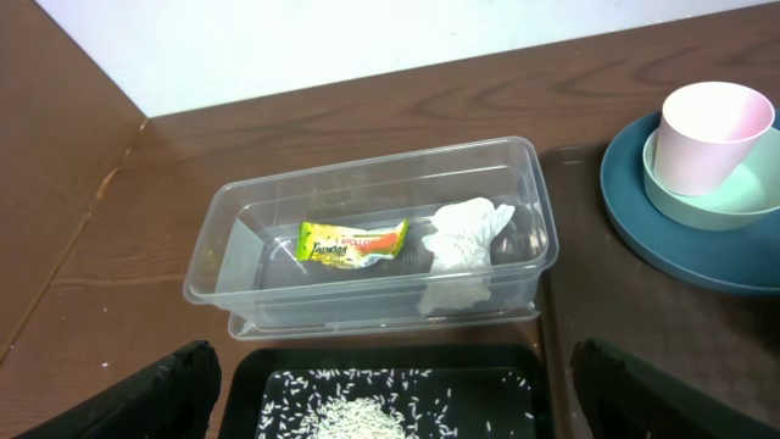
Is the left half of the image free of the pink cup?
yes
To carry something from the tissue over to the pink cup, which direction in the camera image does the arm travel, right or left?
right
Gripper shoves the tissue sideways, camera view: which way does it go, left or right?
right
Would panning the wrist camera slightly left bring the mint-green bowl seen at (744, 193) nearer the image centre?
no
